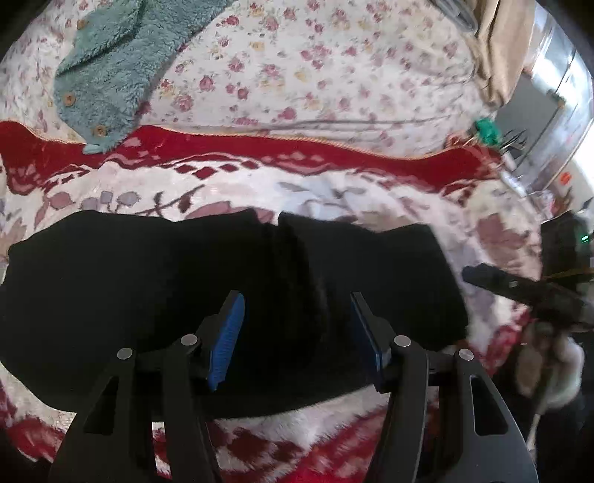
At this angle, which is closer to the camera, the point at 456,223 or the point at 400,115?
the point at 456,223

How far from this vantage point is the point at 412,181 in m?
0.424

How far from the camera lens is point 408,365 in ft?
0.200

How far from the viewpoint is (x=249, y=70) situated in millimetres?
311

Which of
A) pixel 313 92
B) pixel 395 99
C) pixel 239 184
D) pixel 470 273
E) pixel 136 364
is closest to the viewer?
pixel 136 364

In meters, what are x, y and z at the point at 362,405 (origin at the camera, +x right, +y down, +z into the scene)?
(0.054, 0.129, 0.143)

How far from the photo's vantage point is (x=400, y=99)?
41.8 centimetres

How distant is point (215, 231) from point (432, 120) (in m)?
0.599

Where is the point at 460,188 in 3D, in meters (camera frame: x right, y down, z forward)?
(0.408, -0.133, 0.439)

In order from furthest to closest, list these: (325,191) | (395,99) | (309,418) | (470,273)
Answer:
1. (395,99)
2. (325,191)
3. (470,273)
4. (309,418)

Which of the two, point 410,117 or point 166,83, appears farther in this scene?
point 410,117

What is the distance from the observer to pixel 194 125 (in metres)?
0.331

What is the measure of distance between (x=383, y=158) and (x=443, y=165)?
7.34 inches

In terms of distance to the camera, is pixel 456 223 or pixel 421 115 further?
pixel 421 115

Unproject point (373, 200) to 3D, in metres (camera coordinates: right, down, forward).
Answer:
(0.107, -0.058, 0.292)

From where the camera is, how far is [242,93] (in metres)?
0.327

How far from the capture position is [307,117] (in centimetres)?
37.7

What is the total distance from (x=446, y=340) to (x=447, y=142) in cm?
57.2

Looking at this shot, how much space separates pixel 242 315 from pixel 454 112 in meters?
0.743

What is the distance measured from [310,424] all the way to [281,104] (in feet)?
1.456

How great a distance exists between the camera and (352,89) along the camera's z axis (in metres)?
0.379

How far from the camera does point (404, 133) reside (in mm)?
453

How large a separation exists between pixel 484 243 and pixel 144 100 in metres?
0.718
